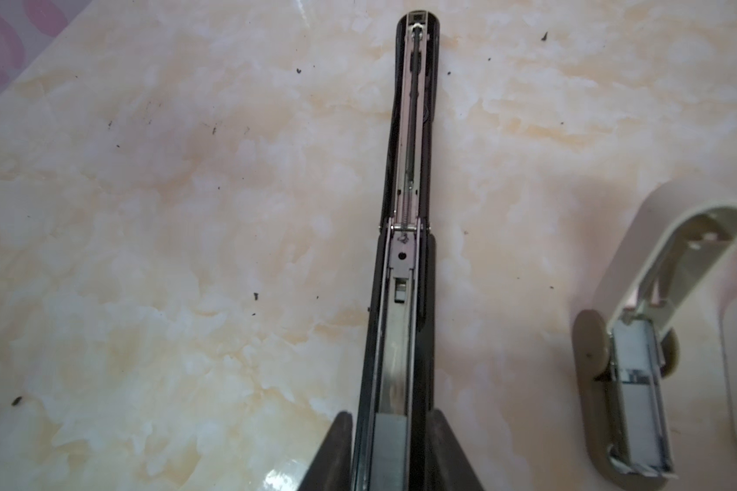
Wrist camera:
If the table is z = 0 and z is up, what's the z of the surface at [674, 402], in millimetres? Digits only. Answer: 0
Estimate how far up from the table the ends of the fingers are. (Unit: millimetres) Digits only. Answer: 49
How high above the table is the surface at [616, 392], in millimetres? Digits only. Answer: 17
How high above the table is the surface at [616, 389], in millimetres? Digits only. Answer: 17
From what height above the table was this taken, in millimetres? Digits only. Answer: 154
